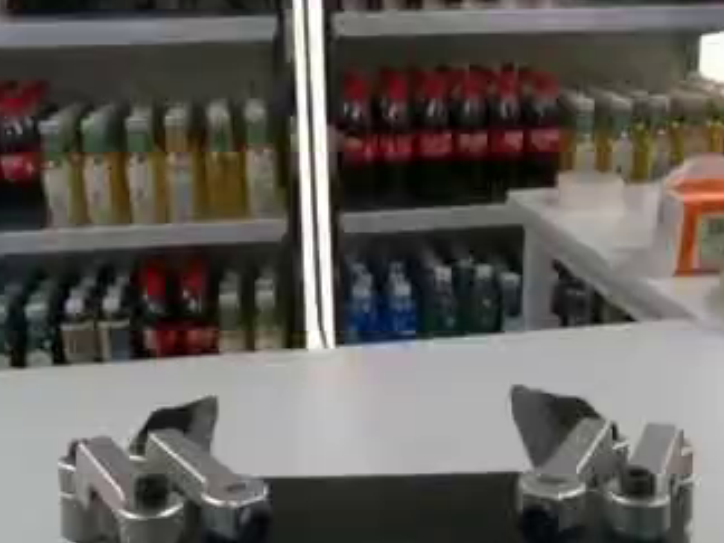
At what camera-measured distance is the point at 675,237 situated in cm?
82.7

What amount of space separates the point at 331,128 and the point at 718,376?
0.79 m

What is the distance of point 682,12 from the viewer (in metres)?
1.36

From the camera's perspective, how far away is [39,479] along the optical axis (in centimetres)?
46.6

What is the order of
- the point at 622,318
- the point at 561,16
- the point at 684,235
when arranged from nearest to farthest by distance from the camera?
the point at 684,235 → the point at 561,16 → the point at 622,318

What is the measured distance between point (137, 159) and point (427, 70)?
2.020 feet

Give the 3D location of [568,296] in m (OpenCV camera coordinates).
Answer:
(0.414, 0.049, 1.488)

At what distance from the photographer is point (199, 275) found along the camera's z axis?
142.6 centimetres

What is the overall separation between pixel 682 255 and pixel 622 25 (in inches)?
27.44

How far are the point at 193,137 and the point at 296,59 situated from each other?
0.29 meters

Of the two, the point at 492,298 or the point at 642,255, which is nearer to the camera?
the point at 642,255

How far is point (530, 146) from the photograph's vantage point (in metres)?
1.41

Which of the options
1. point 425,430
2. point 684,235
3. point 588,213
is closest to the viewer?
point 425,430

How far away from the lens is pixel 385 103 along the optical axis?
4.499ft

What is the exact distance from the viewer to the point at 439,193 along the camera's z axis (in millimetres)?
1420

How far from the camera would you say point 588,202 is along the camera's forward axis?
44.19 inches

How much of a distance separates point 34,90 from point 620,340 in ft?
4.01

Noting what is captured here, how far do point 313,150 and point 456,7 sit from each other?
0.41 meters

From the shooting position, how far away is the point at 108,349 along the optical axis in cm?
138.3

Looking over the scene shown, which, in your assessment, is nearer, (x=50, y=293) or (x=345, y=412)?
(x=345, y=412)

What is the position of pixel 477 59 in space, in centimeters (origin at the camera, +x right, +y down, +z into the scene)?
(26.0, -47.9, 166.3)

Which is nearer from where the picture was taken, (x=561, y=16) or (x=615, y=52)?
(x=561, y=16)

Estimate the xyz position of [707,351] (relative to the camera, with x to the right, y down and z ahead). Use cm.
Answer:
(29.3, 6.8, 63.1)
